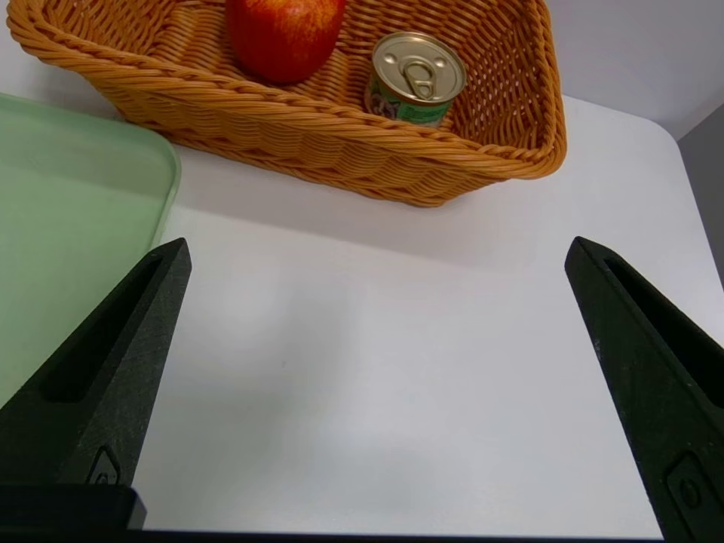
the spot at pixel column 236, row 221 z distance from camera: 0.300m
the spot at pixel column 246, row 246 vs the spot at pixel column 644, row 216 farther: the spot at pixel column 644, row 216
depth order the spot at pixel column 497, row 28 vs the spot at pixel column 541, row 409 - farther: the spot at pixel column 497, row 28
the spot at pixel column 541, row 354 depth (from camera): 0.315m
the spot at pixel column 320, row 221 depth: 0.317m
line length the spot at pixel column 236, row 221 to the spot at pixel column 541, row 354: 0.209m
